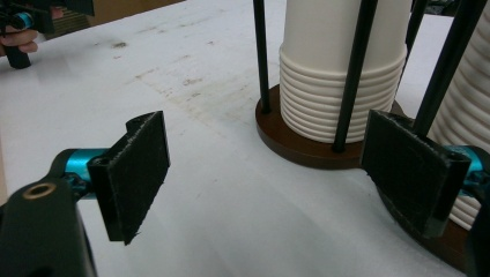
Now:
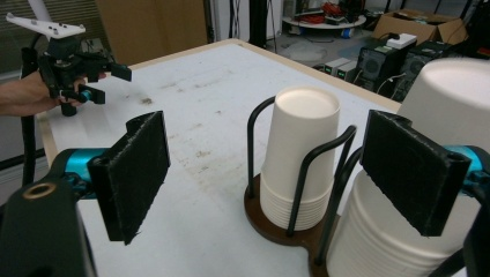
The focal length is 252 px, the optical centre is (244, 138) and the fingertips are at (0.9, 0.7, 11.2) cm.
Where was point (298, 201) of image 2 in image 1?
[357, 72]
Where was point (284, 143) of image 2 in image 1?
out of view
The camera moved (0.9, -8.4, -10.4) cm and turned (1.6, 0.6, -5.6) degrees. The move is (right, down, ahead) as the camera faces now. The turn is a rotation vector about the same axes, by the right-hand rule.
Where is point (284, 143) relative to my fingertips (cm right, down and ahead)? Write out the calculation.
Same point in image 1: out of view, so can't triangulate
Depth ≈ 20.9 cm
Right of the camera = (x − centre x) × depth / focal length = (284 − 244) × 20.9 / 252 = 3.3 cm
Down from the camera = (y − centre y) × depth / focal length = (143 − 138) × 20.9 / 252 = 0.4 cm
From the fingertips = (right, down, depth) − fingertips = (3.3, 0.4, 20.9) − (0.9, 0.7, 11.2) = (2.4, -0.3, 9.7) cm
Between the fingers? no
